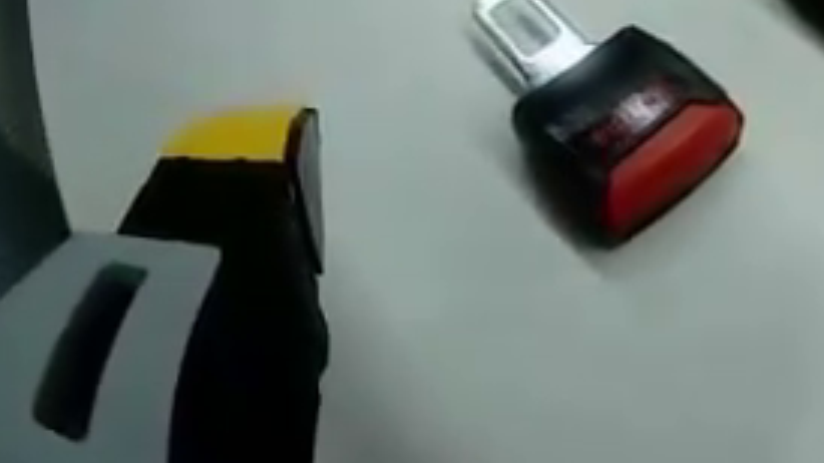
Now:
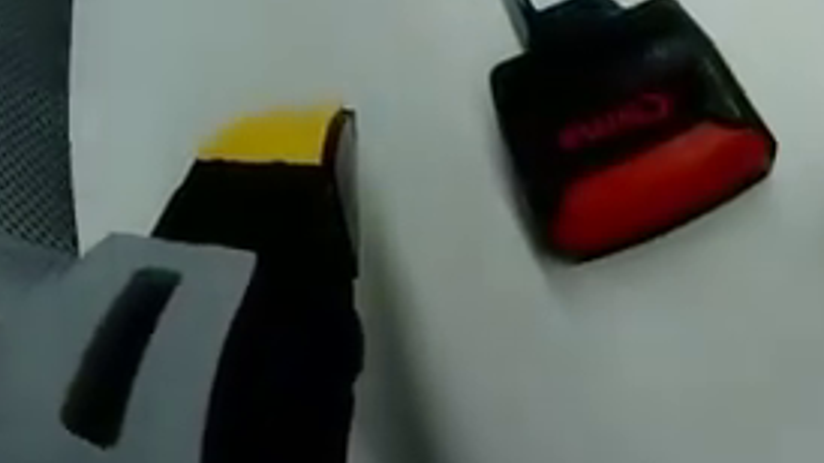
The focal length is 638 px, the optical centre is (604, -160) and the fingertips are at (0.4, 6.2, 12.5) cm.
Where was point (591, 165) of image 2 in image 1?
[620, 153]
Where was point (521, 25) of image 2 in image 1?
[505, 75]
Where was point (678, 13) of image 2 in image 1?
[643, 37]
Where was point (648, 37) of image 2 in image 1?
[627, 56]
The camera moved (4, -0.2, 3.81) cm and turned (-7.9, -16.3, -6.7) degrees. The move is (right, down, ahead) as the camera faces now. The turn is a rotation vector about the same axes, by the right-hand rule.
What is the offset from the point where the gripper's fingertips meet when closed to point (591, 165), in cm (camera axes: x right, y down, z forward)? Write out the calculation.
Match in image 1: (620, 153)
Lens distortion: significant, but it mostly cancels in the depth
Without the rotation = (620, 153) rotated by (7.9, 16.3, 6.7) degrees = (770, 70)
Parallax in x = 770 − 591 = 179 px
Pixels from centre = 770 − 604 = 166 px
Depth = (focal length × move right − pixels from centre × move ahead) ÷ parallax = (638 × 4 − 166 × 3.81) ÷ 179 = (2552 − 632.46) ÷ 179 = 1919.54 ÷ 179 = 10.7 cm
Right of the camera ≈ -0.2 cm
Down from the camera ≈ 6.0 cm
Offset = (right, down, depth) − fingertips = (-0.2, 6.0, 10.7) − (0.4, 6.2, 12.5) = (-0.6, -0.2, -1.8) cm
Would the fingertips close on that exact spot? yes
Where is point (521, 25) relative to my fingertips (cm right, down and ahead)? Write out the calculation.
Match in image 1: (505, 75)
Lens distortion: small
Without the rotation = (505, 75) rotated by (7.9, 16.3, 6.7) degrees = (667, -24)
Parallax in x = 667 − 521 = 146 px
Pixels from centre = 667 − 604 = 63 px
Depth = (focal length × move right − pixels from centre × move ahead) ÷ parallax = (638 × 4 − 63 × 3.81) ÷ 146 = (2552 − 240.03) ÷ 146 = 2311.97 ÷ 146 = 15.8 cm
Right of the camera ≈ -2.1 cm
Down from the camera ≈ 4.8 cm
Offset = (right, down, depth) − fingertips = (-2.1, 4.8, 15.8) − (0.4, 6.2, 12.5) = (-2.5, -1.4, 3.3) cm
Would the fingertips close on that exact spot? no
